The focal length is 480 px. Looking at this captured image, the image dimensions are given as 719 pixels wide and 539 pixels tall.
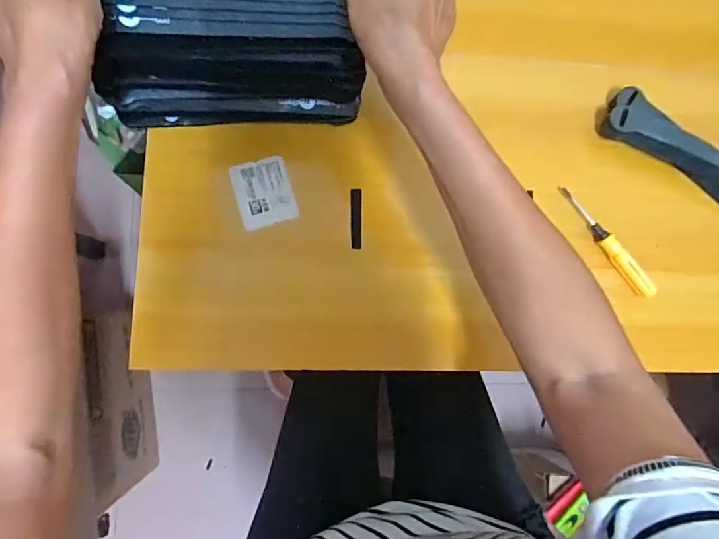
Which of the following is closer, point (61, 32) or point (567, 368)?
point (61, 32)

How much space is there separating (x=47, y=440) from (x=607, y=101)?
52.0cm

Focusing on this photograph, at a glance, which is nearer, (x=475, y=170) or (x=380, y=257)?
(x=475, y=170)

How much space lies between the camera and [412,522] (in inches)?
17.06

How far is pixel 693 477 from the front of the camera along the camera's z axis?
8.39 inches

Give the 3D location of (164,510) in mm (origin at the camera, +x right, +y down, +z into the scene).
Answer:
(-344, 426, 848)

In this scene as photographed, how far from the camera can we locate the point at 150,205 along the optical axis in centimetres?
41.5

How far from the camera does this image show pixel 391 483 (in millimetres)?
548

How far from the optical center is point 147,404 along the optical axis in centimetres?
81.8

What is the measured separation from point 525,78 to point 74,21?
1.294 ft

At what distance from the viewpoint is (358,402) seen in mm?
544

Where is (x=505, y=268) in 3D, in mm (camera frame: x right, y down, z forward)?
(90, -1, 290)

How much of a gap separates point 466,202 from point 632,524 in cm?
18.7

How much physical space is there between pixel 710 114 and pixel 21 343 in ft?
2.160

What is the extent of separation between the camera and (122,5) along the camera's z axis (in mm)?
305

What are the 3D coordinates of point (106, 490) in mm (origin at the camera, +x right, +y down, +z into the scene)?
(-338, 296, 644)

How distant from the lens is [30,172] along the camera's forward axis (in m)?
0.246

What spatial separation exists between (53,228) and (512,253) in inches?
10.10

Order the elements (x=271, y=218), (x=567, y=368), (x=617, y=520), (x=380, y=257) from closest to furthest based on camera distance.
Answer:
(x=617, y=520)
(x=567, y=368)
(x=271, y=218)
(x=380, y=257)

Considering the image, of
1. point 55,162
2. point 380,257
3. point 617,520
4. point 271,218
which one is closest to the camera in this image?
point 617,520

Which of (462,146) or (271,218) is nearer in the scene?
(462,146)

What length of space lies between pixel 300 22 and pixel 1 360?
0.866 ft

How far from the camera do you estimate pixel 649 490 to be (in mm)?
217
